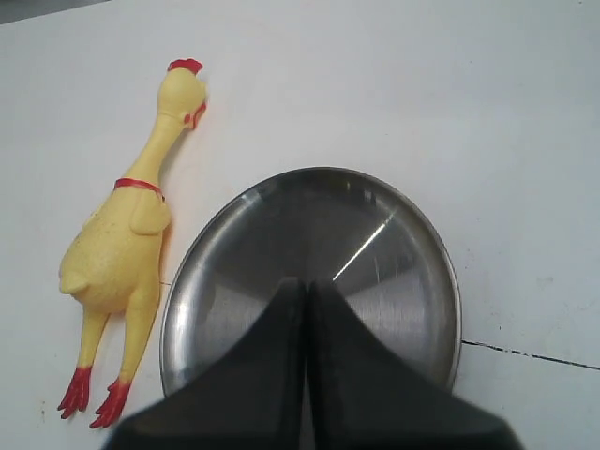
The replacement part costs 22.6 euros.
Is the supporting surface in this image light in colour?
Yes, the supporting surface is light in colour.
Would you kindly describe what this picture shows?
The picture shows a yellow rubber chicken and a round, dark grey metal dish on a white surface, with a dark gripper at the bottom of the view.
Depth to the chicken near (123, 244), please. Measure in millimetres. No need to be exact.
437 mm
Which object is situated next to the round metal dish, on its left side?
A yellow rubber chicken is next to the dish.
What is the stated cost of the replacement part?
22.6 euros
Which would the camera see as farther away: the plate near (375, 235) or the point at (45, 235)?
the point at (45, 235)
